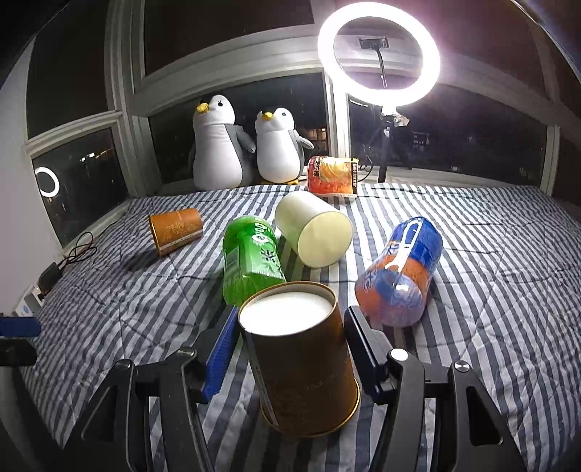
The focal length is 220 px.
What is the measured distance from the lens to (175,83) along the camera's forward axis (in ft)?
1.593

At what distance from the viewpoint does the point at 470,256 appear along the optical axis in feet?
0.822

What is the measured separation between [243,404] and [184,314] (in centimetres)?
13.0

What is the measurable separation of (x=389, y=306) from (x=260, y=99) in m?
0.651

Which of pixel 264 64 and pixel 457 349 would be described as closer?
pixel 457 349

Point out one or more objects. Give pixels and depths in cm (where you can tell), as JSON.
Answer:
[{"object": "striped blanket", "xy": [490, 291]}, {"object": "brown paper cup", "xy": [305, 363], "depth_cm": 9.1}]

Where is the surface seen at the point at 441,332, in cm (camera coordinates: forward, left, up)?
(17.2, -14.5, -7.9)

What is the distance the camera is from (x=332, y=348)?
9.8 cm

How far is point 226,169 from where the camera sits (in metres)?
0.550

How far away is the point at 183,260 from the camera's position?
1.066ft

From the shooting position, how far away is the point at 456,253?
261 millimetres

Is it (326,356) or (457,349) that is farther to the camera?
(457,349)

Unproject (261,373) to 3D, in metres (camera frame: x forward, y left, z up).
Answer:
(0.097, 0.015, -0.059)

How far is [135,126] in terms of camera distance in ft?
1.929

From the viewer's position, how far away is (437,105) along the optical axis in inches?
17.67

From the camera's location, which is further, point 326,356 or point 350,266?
point 350,266

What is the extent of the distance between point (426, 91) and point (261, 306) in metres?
0.519

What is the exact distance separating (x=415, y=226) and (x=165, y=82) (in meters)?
0.801
